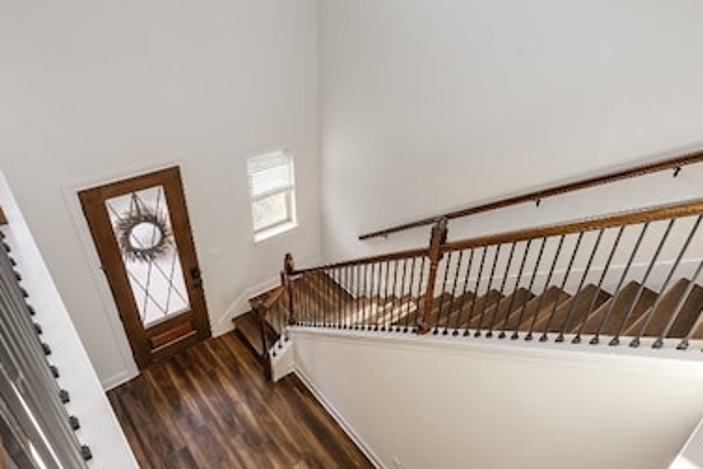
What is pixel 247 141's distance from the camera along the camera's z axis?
5.05m

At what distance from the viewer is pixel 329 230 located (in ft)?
20.2

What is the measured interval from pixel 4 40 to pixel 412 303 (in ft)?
11.1

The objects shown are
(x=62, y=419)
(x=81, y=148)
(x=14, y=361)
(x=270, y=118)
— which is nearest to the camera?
(x=14, y=361)

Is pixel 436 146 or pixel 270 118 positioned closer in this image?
pixel 436 146

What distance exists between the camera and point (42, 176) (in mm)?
3980

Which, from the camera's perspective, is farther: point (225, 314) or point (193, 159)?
point (225, 314)

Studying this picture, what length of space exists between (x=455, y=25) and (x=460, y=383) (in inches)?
97.9

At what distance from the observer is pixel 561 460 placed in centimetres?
251

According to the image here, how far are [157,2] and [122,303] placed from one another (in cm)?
268

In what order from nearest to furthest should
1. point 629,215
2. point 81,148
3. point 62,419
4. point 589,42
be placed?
point 62,419 → point 629,215 → point 589,42 → point 81,148

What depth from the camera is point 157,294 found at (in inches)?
206

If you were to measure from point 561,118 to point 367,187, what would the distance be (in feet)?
7.71

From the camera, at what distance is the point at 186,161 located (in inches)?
185

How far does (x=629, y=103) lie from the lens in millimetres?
2803

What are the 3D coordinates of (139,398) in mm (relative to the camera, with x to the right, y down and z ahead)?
(-2006, 1573, 5040)

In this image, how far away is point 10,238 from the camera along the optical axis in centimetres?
215

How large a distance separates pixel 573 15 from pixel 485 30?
661 millimetres

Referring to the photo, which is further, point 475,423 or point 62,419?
point 475,423

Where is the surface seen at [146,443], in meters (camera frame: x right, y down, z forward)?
(-1.77, 1.83, 4.60)

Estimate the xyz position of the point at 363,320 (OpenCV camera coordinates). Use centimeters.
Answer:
(12, 74, 437)

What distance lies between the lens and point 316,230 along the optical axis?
20.6 feet

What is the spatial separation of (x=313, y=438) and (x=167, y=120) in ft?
10.1
